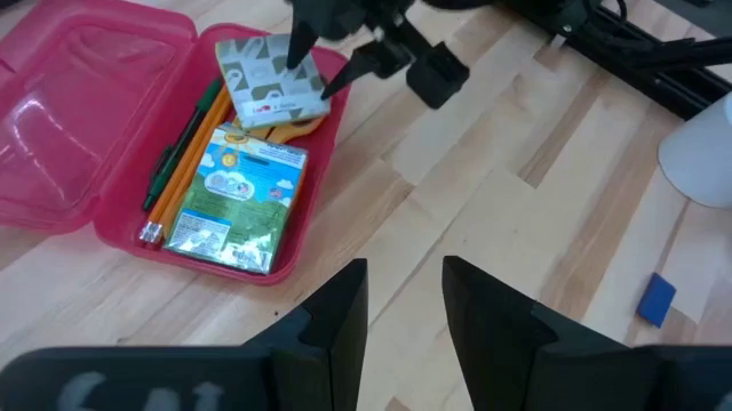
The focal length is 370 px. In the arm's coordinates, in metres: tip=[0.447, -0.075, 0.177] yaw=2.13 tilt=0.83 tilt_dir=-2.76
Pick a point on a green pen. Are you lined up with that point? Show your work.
Green pen: at (174, 152)
Spot straight below the gripper: (337, 345)
Gap right in the image ≈ -0.139 m
Gap up in the image ≈ 0.142 m
Image right, in the arm's axes = (cos(yaw), sin(yaw)) = (cos(2.13), sin(2.13)) = (-0.531, 0.848)
Image up, in the arm's axes = (-sin(yaw), cos(yaw)) = (-0.848, -0.531)
Move = gap right × image right + gap up × image up = -0.139 × (-0.531, 0.848) + 0.142 × (-0.848, -0.531) = (-0.047, -0.193) m
Target = tip + move = (0.447, -0.075) + (-0.047, -0.193) = (0.400, -0.268) m
Distance to move = √((-0.047)² + (-0.193)²) = 0.199 m
Lined up (within 0.02 m)? 0.199 ≥ 0.02, so no
